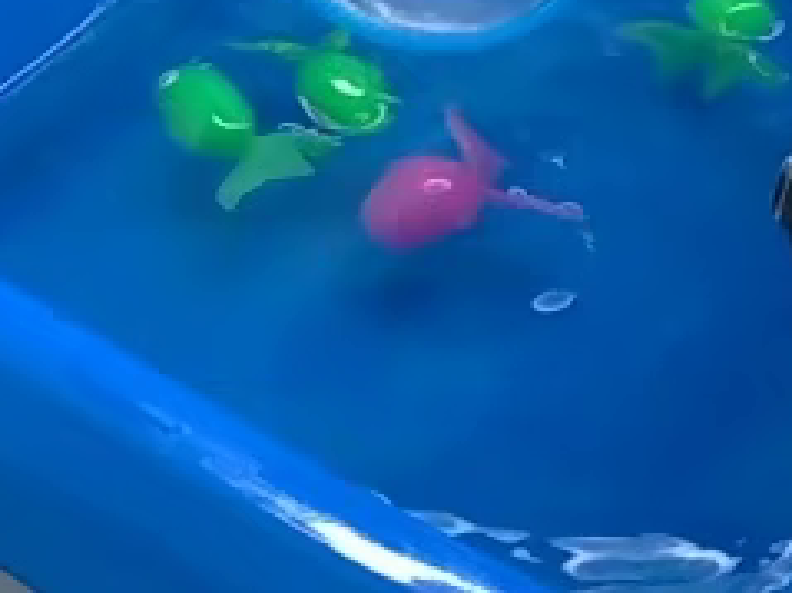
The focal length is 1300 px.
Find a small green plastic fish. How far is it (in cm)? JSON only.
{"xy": [210, 120], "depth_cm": 23.9}
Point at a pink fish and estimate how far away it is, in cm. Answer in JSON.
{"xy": [422, 200], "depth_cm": 23.3}
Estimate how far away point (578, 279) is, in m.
0.24
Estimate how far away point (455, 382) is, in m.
0.22
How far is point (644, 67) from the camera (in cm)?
28.1
